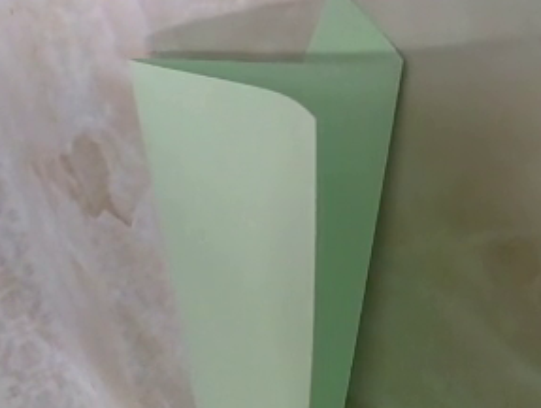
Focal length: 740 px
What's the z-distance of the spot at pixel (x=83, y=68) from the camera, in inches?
7.6 in, roughly.
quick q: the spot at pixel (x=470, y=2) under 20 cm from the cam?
Yes
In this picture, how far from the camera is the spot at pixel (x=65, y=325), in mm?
That's 315 mm.
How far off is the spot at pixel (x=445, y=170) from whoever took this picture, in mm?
101 mm from the camera.
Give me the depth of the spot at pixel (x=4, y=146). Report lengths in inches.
It's roughly 11.3 in from the lens.
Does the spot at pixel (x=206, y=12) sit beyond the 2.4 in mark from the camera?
Yes
